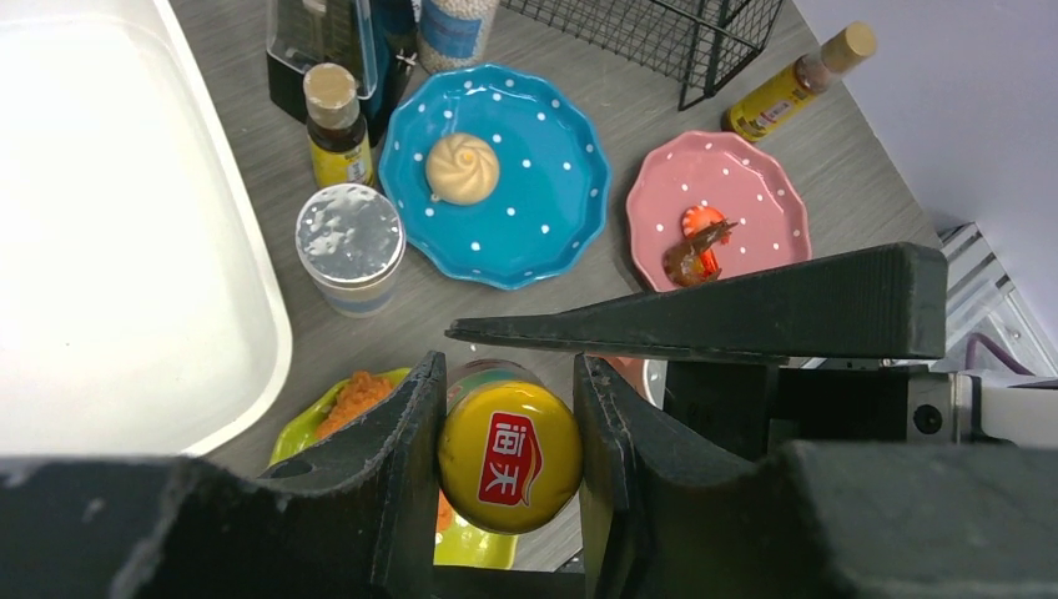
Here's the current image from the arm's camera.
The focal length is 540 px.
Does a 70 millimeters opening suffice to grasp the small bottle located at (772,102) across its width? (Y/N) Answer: Y
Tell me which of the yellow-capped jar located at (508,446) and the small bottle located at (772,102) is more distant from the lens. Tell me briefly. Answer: The small bottle, I'd say.
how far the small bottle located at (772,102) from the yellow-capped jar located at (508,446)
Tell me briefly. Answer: It's about 484 millimeters.
